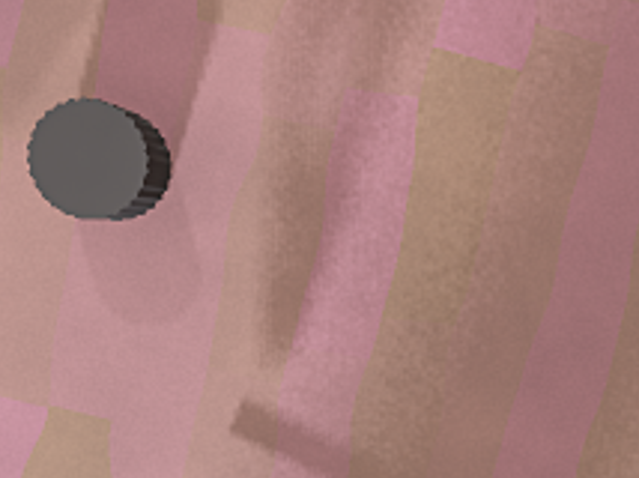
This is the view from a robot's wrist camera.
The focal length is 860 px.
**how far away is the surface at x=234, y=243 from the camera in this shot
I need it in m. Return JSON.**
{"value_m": 0.184}

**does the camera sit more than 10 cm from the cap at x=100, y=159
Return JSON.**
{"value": true}

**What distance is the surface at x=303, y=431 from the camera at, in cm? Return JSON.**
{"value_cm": 18.3}

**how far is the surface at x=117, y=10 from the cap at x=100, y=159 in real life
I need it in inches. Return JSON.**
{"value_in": 1.3}

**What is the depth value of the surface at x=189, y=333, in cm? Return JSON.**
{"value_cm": 18.6}

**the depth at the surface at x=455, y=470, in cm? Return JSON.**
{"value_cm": 17.9}

